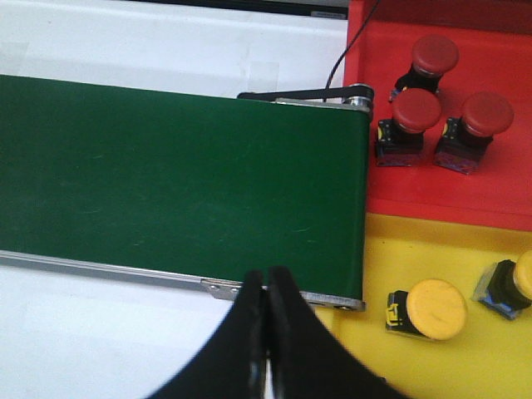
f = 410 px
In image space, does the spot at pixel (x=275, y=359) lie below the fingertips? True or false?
true
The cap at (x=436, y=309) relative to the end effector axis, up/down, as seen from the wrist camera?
down: 9.2 cm
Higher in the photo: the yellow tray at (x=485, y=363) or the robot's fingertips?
the robot's fingertips
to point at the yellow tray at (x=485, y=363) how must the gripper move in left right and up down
right: 16.6 cm / down: 16.5 cm
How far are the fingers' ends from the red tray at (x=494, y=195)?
approximately 32.7 cm
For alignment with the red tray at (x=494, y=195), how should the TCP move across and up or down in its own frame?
right: 20.2 cm / down: 6.4 cm
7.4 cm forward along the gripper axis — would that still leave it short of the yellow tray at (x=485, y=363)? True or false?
true
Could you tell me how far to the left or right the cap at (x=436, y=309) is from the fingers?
right: 10.6 cm
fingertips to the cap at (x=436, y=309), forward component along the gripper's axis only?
approximately 12.2 cm
